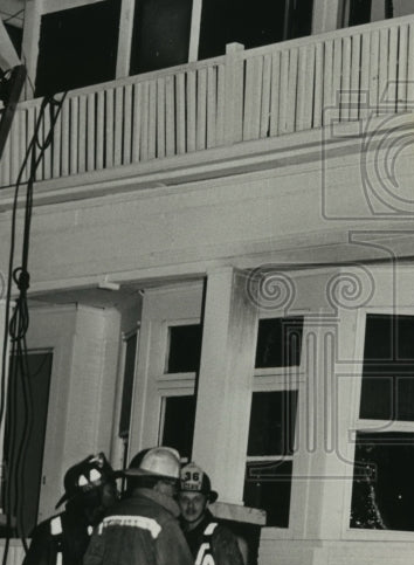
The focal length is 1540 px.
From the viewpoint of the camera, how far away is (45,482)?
14602 millimetres

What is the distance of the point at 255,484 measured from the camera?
504 inches

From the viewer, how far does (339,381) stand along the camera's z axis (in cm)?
1246

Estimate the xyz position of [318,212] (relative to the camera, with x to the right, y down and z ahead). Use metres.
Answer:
(0.84, -0.53, 11.51)

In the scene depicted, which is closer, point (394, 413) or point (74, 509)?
point (74, 509)

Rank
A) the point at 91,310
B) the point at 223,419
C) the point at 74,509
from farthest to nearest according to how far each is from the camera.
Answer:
the point at 91,310 → the point at 223,419 → the point at 74,509

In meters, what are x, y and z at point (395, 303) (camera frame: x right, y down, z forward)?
(1.54, 0.17, 12.48)

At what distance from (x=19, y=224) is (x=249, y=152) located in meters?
2.73

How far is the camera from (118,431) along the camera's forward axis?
14.2 m

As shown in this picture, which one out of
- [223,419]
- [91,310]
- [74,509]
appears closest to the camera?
[74,509]

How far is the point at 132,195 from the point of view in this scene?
12.8m

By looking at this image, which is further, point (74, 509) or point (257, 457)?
point (257, 457)

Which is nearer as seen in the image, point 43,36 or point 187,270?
point 187,270

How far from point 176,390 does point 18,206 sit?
2126mm

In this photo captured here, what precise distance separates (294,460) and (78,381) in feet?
9.27

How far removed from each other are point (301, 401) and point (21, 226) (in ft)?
9.82

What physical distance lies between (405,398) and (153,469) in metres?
3.80

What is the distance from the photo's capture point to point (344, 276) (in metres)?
12.7

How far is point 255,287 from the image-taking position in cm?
1231

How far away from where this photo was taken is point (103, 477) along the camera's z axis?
958cm

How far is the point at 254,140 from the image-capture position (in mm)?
11761

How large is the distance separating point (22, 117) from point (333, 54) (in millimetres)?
3463

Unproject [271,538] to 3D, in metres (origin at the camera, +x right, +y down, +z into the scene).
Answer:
(0.53, 2.09, 12.49)
